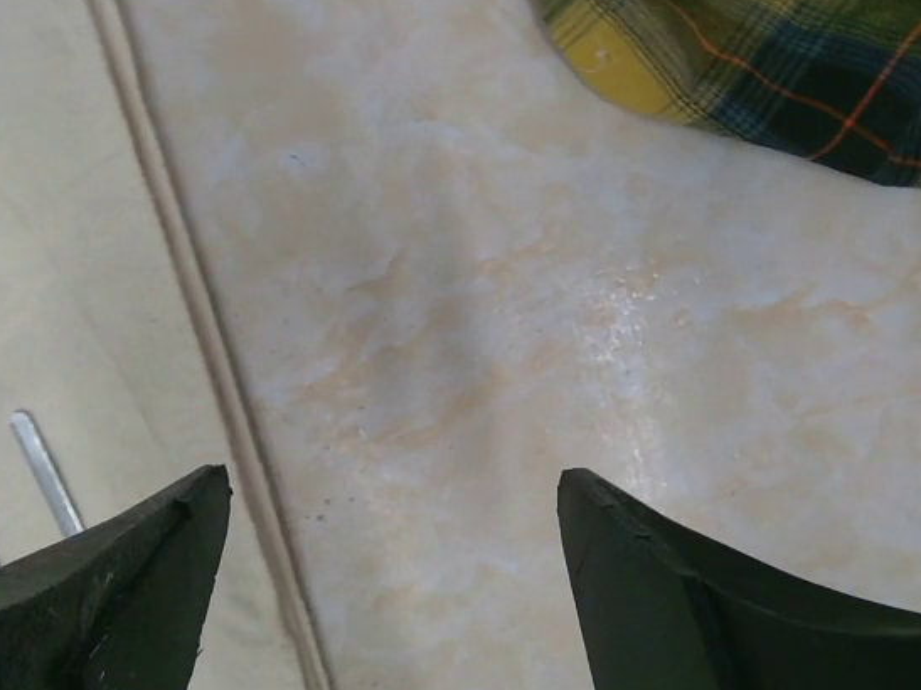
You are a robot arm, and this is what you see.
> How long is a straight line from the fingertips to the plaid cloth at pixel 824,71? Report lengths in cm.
19.8 cm
